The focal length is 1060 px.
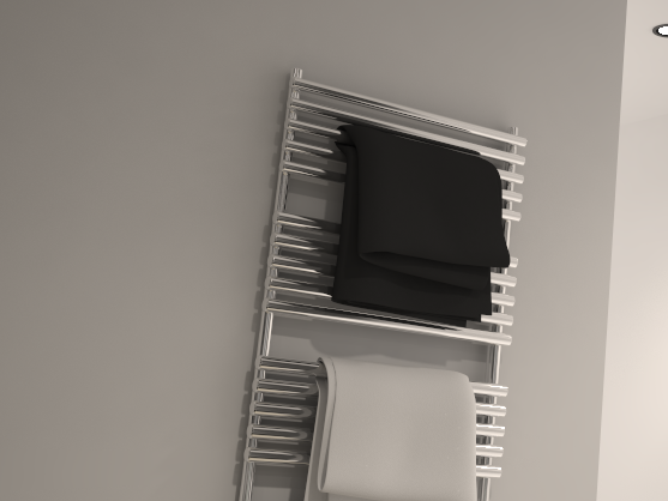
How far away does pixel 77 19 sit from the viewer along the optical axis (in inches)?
62.8

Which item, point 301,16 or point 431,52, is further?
point 431,52

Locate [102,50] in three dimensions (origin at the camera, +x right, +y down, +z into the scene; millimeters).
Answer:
(-347, -300, 1609)

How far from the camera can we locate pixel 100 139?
1.60 m

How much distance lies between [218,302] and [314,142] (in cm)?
31

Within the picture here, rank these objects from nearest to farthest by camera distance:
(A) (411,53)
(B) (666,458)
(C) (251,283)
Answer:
(C) (251,283) → (A) (411,53) → (B) (666,458)

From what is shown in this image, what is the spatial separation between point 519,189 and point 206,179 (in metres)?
0.61

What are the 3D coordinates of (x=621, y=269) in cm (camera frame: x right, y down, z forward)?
(107, 7, 390)

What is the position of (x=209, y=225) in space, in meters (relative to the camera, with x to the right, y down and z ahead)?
(-0.19, -0.04, 1.67)

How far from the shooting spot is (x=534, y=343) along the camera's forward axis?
1939mm

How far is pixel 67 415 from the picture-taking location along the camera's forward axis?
155 centimetres

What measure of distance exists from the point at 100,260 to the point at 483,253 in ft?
1.99

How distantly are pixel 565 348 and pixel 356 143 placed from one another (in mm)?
597

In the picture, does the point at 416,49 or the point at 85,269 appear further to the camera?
the point at 416,49

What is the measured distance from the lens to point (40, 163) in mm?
1554

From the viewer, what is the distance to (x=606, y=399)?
12.7 feet

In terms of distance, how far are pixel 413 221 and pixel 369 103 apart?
227mm

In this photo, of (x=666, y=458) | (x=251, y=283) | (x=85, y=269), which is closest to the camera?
(x=85, y=269)

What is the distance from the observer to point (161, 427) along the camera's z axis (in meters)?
1.61

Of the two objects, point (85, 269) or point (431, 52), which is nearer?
point (85, 269)

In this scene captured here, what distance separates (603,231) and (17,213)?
3.59ft

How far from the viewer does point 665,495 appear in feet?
11.6

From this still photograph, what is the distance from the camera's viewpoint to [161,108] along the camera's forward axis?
164 cm
